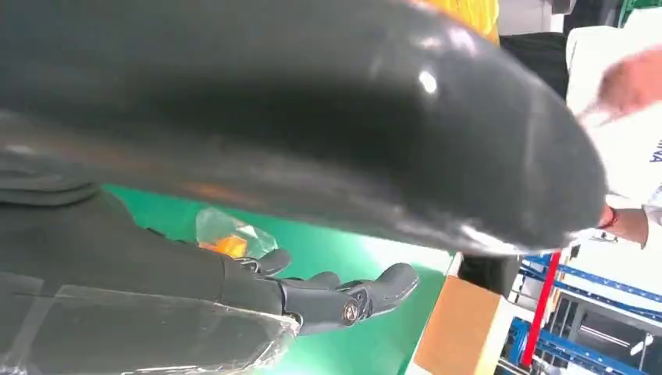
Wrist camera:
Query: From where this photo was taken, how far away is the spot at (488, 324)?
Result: That's 706 millimetres.
